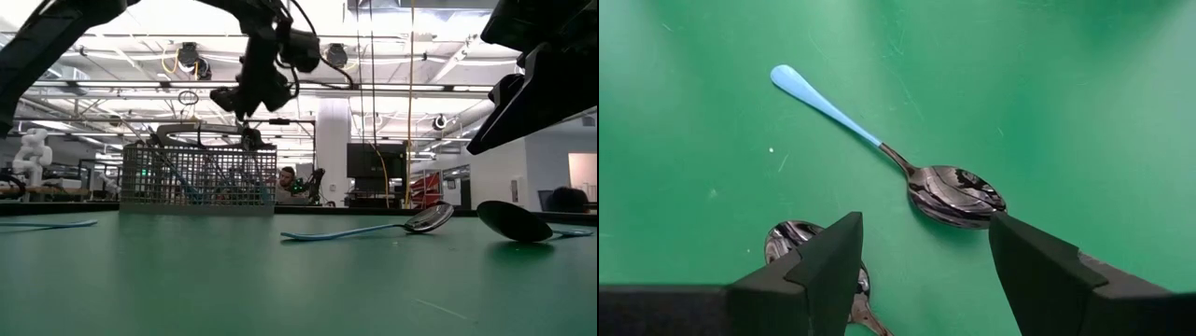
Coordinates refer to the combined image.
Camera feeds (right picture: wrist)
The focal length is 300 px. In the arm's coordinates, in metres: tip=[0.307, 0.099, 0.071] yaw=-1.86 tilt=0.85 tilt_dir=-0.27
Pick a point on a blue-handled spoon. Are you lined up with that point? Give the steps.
Blue-handled spoon: pixel (948, 194)
Going straight down, the gripper lands at: (919, 263)
Error right in the image ≈ 0.018 m
Error up in the image ≈ 0.037 m
Image right, in the arm's axes = (cos(yaw), sin(yaw)) = (cos(-1.86), sin(-1.86)) = (-0.285, -0.958)
Image up, in the arm's axes = (-sin(yaw), cos(yaw)) = (0.958, -0.285)
Move = error right × image right + error up × image up = 0.018 × (-0.285, -0.958) + 0.037 × (0.958, -0.285) = (0.030, -0.028) m
Target = tip + move = (0.307, 0.099) + (0.030, -0.028) = (0.337, 0.071) m
Distance to move = √(0.030² + (-0.028)²) = 0.041 m
Lined up (within 0.02 m)? 0.041 ≥ 0.02, so no
